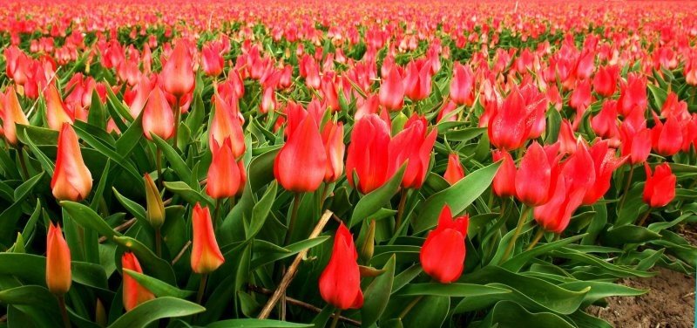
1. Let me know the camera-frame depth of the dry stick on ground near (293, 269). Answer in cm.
I'd say 61.6 cm.
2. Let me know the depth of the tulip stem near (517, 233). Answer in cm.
I'd say 67.1 cm.
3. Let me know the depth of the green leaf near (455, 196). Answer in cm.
I'd say 68.7 cm.
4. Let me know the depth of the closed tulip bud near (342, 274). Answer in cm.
I'd say 53.0 cm.
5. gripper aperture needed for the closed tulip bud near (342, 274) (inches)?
Maybe 1.1 in.
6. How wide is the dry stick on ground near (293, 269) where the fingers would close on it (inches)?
It measures about 0.2 in.
